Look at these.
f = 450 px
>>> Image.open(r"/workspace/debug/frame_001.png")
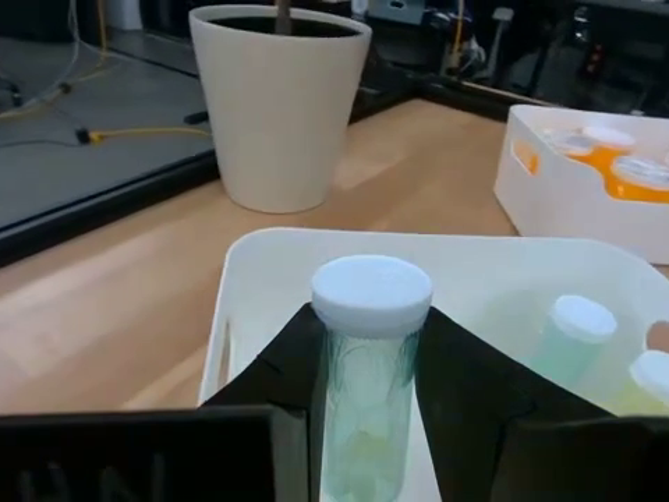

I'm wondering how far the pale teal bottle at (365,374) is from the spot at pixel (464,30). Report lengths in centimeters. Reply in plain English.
230.5 centimeters
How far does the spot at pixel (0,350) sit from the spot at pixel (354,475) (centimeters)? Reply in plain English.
Looks like 22.2 centimeters.
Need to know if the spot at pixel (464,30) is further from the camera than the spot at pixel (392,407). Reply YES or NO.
YES
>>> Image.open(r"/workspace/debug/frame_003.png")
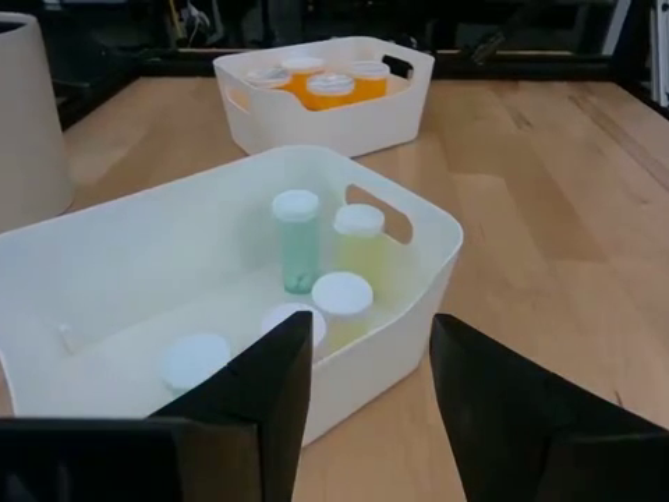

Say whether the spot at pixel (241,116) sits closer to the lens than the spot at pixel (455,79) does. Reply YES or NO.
YES
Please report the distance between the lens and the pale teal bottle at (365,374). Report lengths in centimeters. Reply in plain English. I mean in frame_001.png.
It's 9.4 centimeters away.
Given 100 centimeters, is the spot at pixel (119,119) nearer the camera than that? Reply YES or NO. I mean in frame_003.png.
YES
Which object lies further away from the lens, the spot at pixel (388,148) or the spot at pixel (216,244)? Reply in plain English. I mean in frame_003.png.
The farther one is the spot at pixel (388,148).
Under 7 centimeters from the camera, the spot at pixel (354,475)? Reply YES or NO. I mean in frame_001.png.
NO
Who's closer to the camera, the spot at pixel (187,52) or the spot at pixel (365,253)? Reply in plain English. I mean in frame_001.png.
The spot at pixel (365,253) is nearer.
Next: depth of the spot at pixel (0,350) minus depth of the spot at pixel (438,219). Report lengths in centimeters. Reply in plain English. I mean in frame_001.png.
Something like -16.4 centimeters.
